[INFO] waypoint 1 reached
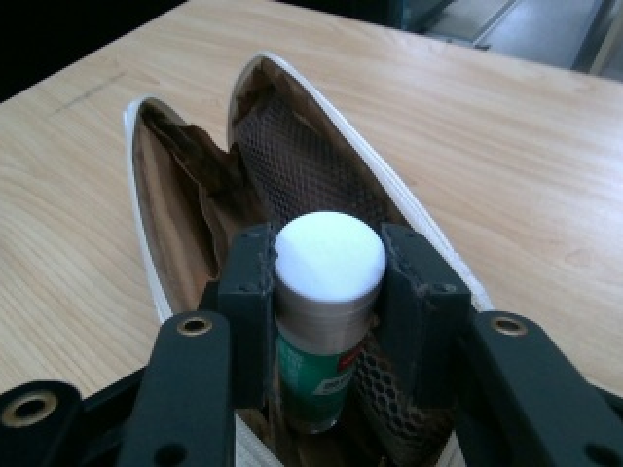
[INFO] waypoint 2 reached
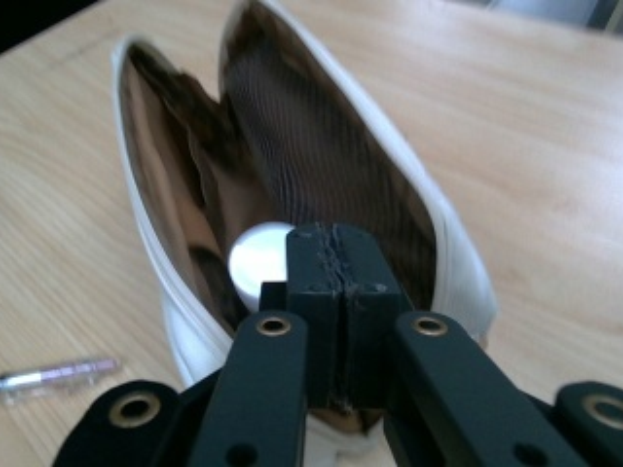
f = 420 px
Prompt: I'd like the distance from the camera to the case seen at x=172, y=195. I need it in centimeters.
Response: 14.5 centimeters

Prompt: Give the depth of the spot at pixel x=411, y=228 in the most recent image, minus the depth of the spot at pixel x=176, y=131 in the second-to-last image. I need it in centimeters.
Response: -10.0 centimeters

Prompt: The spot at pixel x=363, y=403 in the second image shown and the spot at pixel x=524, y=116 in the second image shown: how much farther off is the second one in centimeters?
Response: 21.1 centimeters

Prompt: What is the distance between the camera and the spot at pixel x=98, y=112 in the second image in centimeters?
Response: 33.9 centimeters

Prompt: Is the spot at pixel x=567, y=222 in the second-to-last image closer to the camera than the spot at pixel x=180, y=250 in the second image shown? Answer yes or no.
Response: No

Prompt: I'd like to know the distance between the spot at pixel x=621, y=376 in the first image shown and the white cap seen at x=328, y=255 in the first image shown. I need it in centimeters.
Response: 18.8 centimeters

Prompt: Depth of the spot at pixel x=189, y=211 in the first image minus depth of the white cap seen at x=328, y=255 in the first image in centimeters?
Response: 10.0 centimeters

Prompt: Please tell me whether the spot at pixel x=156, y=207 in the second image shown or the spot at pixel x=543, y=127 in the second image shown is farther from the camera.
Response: The spot at pixel x=543, y=127 in the second image shown

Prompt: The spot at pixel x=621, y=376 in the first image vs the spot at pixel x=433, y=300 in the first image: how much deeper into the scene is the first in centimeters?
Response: 12.8 centimeters

